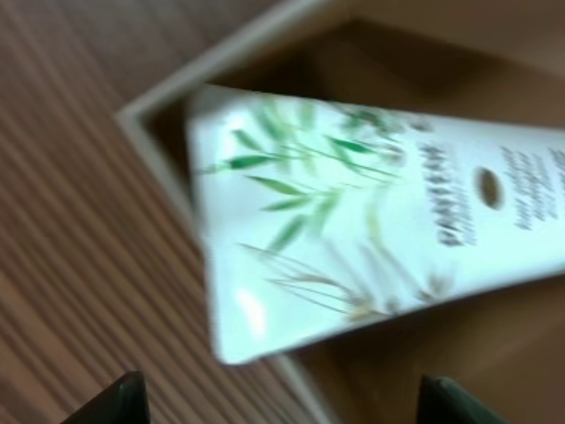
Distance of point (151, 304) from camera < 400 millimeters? Yes
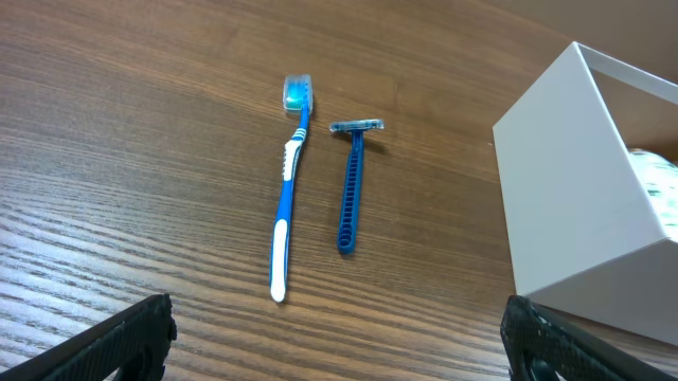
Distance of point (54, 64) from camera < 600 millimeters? Yes
